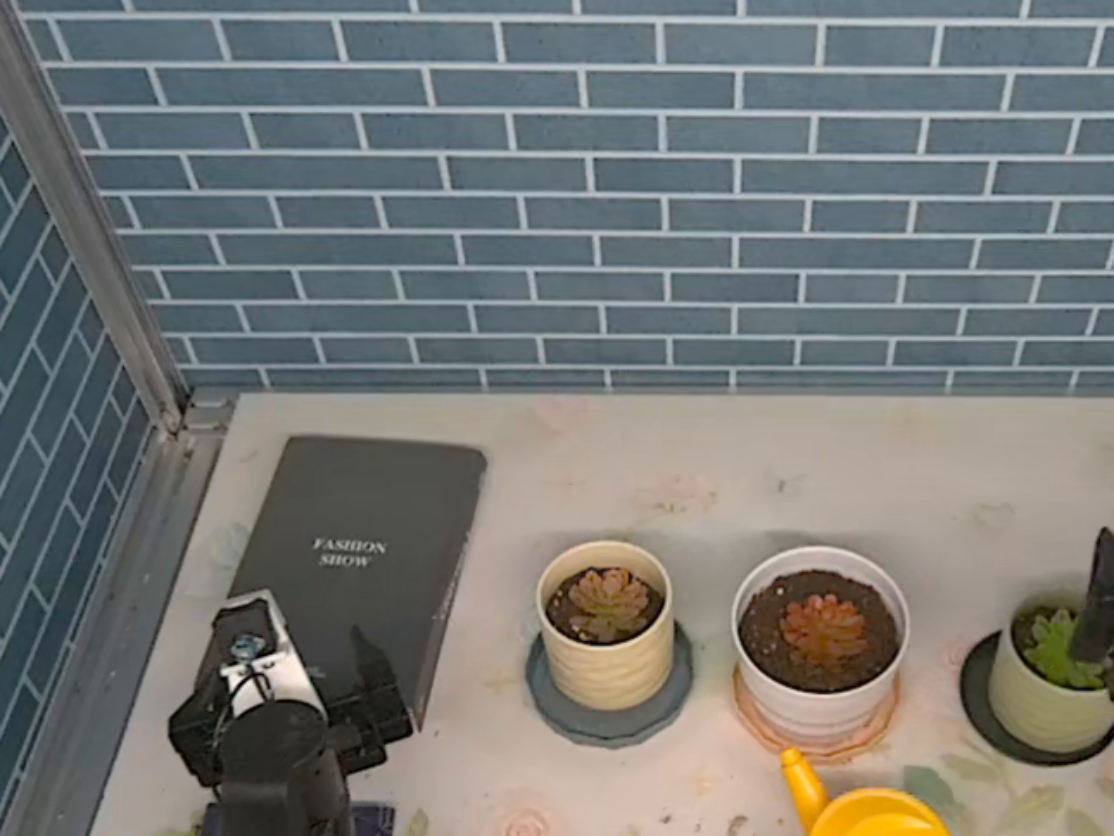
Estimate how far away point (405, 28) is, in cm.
97.8
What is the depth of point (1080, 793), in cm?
97.6
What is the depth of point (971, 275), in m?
1.161
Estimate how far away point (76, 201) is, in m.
1.067
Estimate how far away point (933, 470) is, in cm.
118.5
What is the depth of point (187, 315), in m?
1.198
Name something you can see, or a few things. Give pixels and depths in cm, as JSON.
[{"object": "dark green saucer", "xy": [973, 679], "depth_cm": 102.2}, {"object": "pink saucer", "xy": [881, 733], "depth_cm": 99.2}, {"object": "red succulent", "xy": [828, 629], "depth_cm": 93.5}, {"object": "pink-green succulent", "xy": [596, 603], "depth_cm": 96.8}, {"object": "white plant pot", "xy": [821, 627], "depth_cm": 93.6}, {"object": "cream ribbed plant pot", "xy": [605, 605], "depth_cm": 96.7}]
